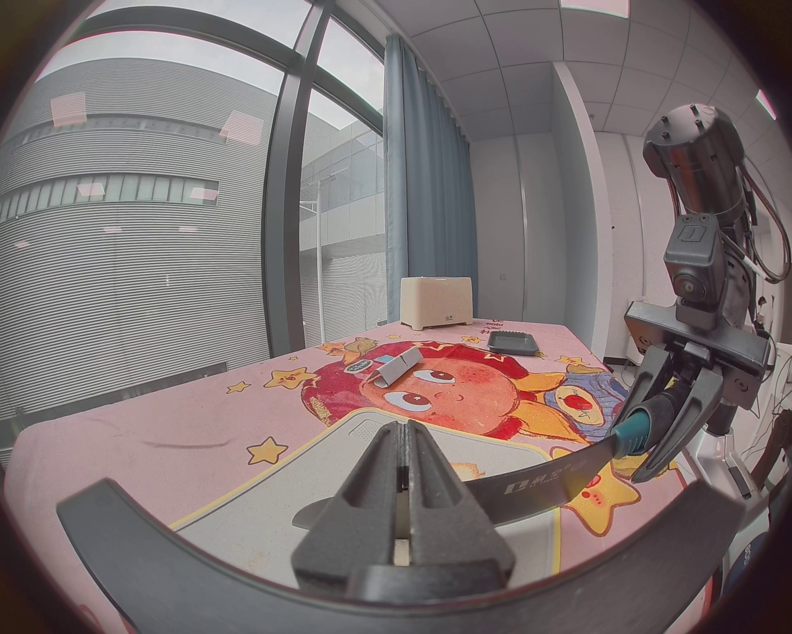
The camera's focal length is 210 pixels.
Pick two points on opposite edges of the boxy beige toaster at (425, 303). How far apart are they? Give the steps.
Real span ≈ 24.6 cm
Opposite edges: (400, 303), (472, 303)
Span in pixels = 472 - 400 = 72 px
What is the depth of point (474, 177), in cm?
243.9
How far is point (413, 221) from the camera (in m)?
1.119
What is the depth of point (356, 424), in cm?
20.0
